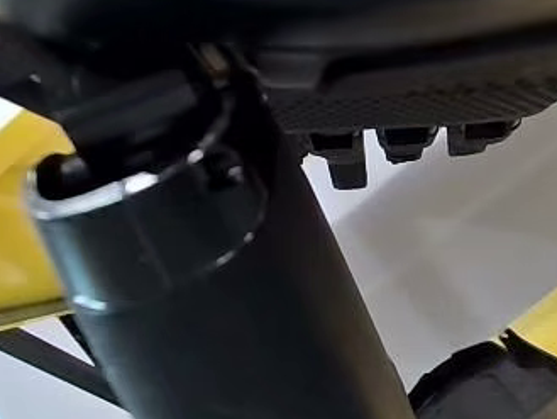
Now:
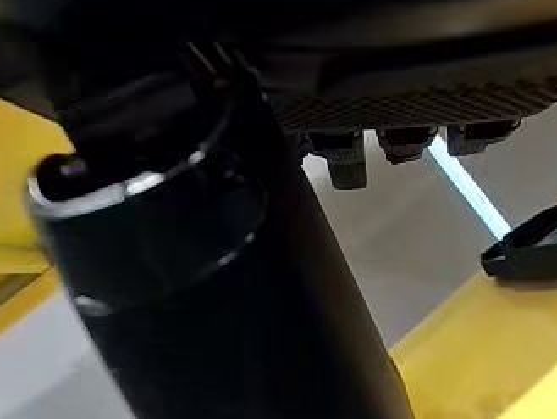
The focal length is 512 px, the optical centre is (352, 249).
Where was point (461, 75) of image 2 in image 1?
on the gripper
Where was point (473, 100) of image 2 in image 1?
on the gripper
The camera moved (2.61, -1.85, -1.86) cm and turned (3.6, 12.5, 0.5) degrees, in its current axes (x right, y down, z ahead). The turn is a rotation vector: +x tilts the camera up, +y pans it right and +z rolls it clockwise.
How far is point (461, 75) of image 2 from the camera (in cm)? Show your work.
Match in image 1: it moves with the camera, so can't triangulate
Depth ≈ 7.4 cm
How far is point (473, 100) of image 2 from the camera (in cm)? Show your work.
Match in image 1: it moves with the camera, so can't triangulate
Depth ≈ 8.3 cm
